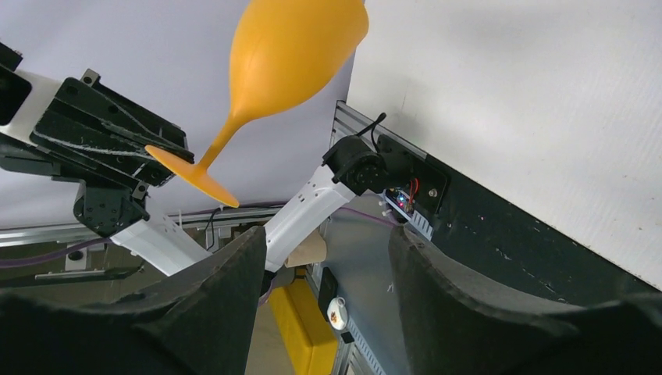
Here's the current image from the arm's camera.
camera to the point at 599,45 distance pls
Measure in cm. 32.5
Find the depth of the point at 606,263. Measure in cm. 33.0
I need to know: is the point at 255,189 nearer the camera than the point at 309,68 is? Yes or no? No.
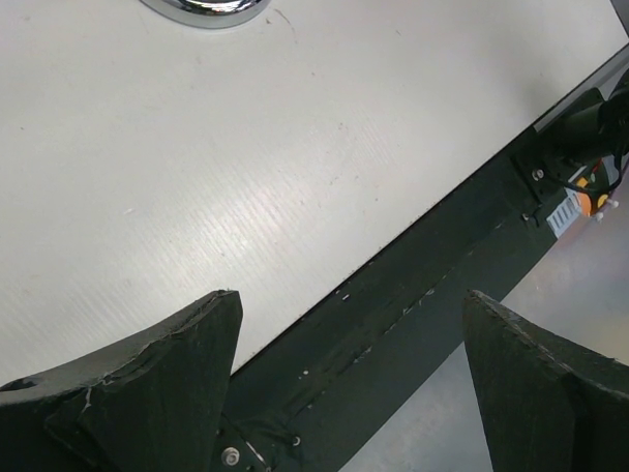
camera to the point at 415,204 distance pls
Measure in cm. 45.1
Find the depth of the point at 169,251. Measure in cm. 36.4
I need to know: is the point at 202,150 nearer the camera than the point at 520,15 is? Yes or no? Yes.
